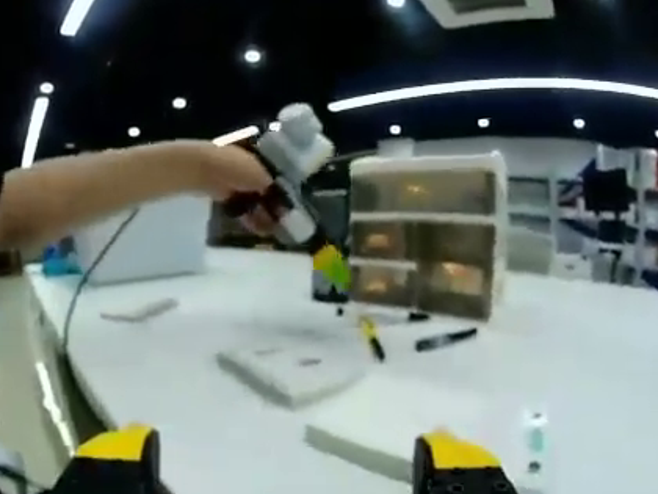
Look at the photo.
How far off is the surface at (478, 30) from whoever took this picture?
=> Depth: 244.8 cm.
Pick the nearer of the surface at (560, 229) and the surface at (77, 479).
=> The surface at (77, 479) is in front.
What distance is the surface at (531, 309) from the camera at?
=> The surface at (531, 309) sits about 49.6 cm away.
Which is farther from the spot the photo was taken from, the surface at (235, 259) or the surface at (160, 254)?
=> The surface at (235, 259) is farther.
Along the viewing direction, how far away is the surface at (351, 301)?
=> Somewhere near 52.2 cm.
